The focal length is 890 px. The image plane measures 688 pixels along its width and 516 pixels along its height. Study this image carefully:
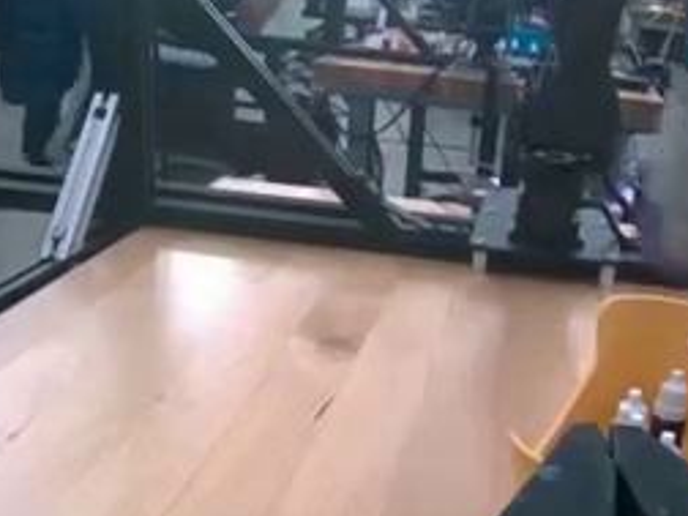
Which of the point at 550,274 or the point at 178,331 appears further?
the point at 550,274

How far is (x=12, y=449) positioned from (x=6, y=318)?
17.3 cm

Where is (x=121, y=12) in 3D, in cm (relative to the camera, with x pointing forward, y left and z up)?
(74.2, 16.5, 18.7)

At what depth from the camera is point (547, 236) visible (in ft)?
2.420

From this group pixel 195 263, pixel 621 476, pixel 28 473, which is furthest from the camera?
pixel 195 263

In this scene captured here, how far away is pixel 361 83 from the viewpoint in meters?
1.964

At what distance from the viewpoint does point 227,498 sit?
0.417 m

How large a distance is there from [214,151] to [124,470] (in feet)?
1.588

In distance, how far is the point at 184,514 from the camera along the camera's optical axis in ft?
1.322

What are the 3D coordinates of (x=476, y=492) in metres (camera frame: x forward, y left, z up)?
(0.422, -0.065, -0.114)

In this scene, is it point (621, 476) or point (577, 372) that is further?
point (577, 372)

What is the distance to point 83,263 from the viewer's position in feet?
2.346

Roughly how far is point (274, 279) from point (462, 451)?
280 mm

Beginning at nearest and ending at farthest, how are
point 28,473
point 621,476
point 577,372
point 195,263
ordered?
point 621,476 → point 28,473 → point 577,372 → point 195,263

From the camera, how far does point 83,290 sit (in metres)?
0.659

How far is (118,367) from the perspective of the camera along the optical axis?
1.788 ft

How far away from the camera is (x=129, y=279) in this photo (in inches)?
27.05

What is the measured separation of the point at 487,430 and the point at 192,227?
408 mm

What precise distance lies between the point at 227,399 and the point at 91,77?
1.201 feet

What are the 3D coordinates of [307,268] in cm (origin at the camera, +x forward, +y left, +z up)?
(72.3, 2.6, -1.0)

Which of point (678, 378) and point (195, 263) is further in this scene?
point (195, 263)

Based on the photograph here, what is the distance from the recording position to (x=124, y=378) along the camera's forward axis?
0.533 m

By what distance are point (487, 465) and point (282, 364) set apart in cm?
16.0
